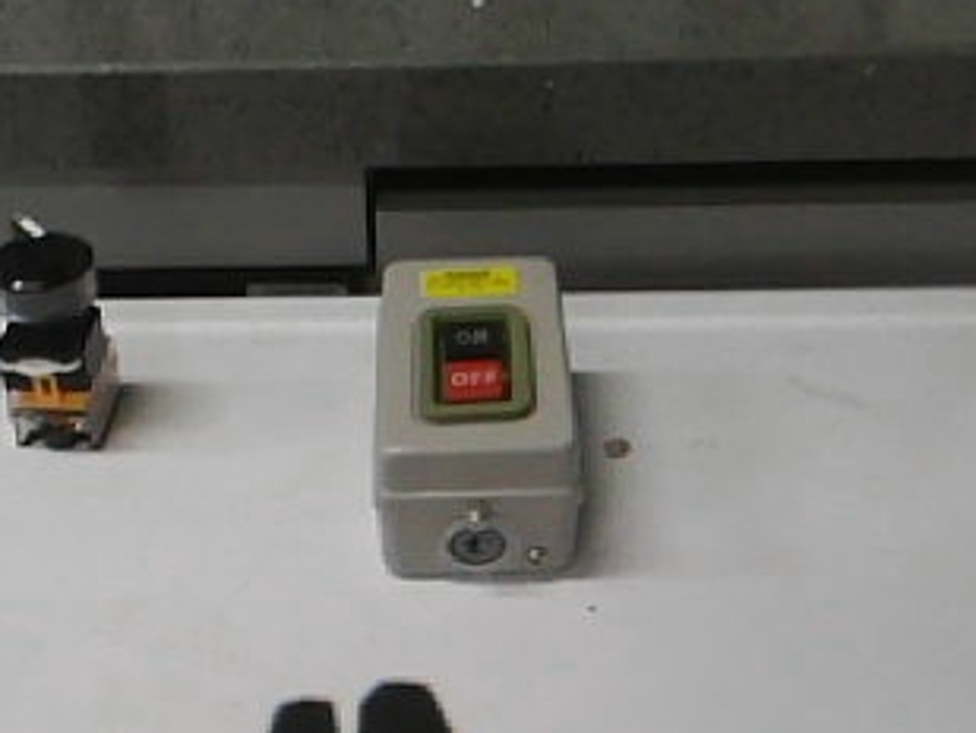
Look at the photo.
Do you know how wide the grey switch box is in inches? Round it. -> roughly 2 inches
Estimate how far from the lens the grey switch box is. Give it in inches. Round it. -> roughly 17 inches
